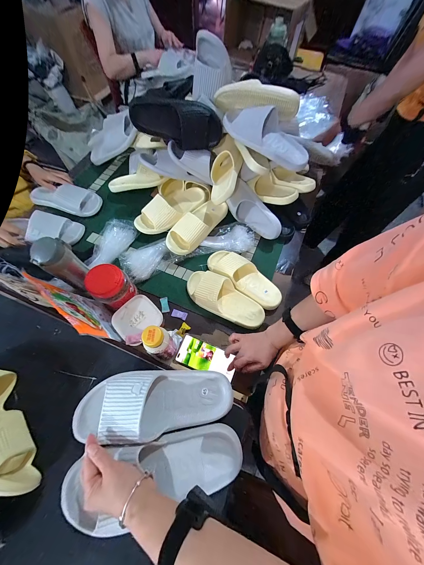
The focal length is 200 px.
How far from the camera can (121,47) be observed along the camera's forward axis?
1097 mm

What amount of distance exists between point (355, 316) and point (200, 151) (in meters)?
0.641

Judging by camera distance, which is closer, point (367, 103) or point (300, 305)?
point (300, 305)

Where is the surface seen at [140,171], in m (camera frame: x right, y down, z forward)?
(-0.244, -0.378, 0.678)

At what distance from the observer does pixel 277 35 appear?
0.943 meters

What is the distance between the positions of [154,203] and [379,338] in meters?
0.671

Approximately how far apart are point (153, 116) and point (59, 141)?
0.769m

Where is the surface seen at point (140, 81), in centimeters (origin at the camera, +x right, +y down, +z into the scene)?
(-41.6, -117.1, 116.0)

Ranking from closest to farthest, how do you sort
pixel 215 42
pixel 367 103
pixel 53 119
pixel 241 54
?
pixel 215 42 → pixel 367 103 → pixel 53 119 → pixel 241 54

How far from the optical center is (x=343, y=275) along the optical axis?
1.057ft

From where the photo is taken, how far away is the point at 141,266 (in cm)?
61.4

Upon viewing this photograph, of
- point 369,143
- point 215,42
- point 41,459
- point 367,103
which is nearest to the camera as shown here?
point 41,459

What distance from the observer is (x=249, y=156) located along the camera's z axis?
582 mm

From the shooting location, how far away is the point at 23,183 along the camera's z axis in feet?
2.528

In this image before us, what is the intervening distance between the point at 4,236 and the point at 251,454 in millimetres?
931

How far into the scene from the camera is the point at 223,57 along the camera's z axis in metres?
0.541

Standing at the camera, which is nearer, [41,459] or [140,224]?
[41,459]

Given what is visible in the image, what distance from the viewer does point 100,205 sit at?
722 millimetres

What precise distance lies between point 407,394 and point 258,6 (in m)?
1.738

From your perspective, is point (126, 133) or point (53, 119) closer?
point (126, 133)

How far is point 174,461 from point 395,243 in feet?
1.566

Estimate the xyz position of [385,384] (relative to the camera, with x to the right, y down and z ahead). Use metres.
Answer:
(0.156, 0.091, 0.178)

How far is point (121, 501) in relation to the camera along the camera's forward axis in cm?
25.6
